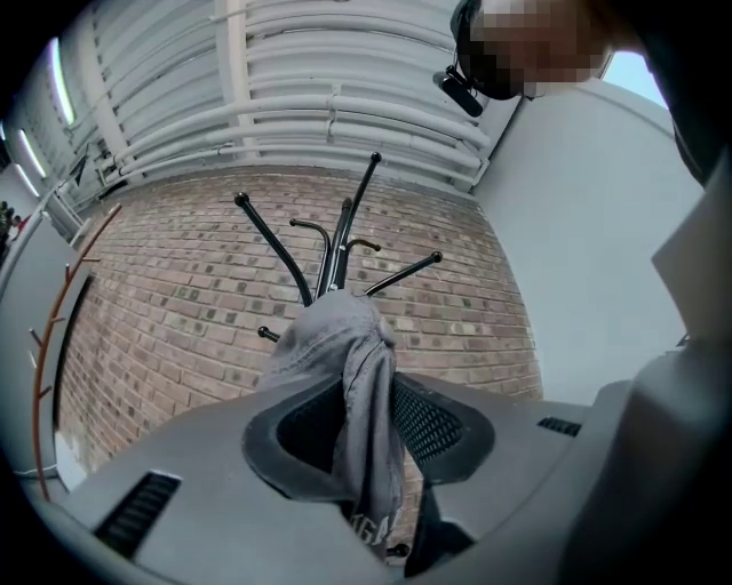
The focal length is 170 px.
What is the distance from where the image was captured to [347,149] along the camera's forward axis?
3.066ft

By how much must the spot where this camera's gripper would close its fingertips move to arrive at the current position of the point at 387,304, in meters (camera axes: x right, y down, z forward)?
(0.070, -0.006, 0.504)

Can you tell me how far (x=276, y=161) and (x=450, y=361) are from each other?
5.349 feet

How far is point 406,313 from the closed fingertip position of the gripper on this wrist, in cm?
52.0

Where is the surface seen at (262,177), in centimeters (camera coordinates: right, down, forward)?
(-67.9, -75.3, 91.7)

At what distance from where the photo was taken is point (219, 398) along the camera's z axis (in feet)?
1.229

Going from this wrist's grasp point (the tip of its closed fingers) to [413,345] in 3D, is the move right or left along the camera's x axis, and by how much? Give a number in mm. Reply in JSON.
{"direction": "right", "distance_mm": 154}

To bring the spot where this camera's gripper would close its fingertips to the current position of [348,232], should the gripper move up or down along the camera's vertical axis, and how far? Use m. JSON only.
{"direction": "up", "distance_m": 0.183}

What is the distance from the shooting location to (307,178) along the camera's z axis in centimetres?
95.7

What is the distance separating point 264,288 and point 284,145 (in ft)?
3.388

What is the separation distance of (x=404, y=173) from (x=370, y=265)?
966 mm

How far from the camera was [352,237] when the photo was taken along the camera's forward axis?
750mm

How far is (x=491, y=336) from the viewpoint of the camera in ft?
2.031

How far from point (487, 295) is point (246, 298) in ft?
3.335

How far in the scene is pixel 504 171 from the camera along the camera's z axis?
0.893 metres

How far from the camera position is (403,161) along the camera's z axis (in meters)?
0.978

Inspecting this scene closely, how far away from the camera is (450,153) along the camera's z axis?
855 mm

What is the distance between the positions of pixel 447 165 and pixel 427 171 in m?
0.183

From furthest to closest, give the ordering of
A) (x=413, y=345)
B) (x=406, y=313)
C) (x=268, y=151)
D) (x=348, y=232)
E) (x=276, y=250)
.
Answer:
(x=268, y=151) → (x=406, y=313) → (x=413, y=345) → (x=348, y=232) → (x=276, y=250)

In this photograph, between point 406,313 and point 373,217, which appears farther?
point 373,217

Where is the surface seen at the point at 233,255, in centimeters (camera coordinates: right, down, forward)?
(-54.8, -15.0, 61.0)

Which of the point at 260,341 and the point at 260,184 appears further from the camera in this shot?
the point at 260,184

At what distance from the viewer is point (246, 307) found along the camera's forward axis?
522 millimetres

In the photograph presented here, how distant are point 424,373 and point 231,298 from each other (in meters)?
0.714

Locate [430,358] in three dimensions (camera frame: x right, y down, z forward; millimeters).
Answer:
(221, 228, 543)

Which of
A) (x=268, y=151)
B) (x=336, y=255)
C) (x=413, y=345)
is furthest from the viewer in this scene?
(x=268, y=151)

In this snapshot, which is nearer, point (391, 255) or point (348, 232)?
point (348, 232)
